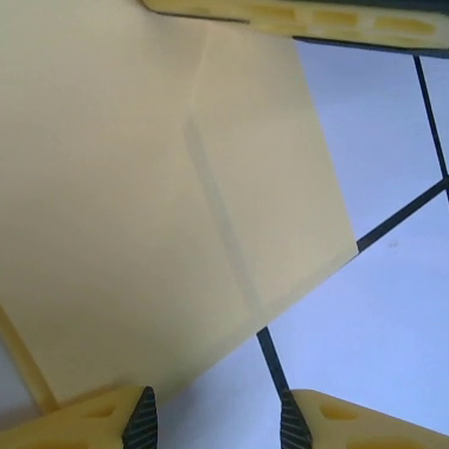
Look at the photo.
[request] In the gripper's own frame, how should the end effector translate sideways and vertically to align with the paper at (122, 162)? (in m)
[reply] left by 0.019, up by 0.044
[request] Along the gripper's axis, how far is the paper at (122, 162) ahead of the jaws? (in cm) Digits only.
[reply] 2.3
